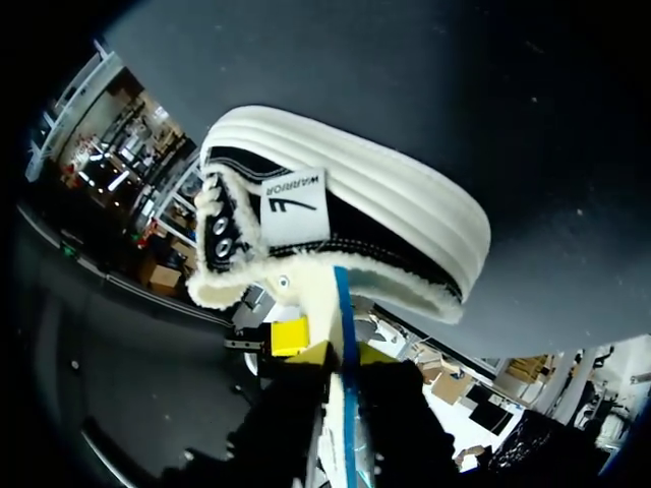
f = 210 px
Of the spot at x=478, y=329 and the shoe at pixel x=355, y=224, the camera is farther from the spot at x=478, y=329.
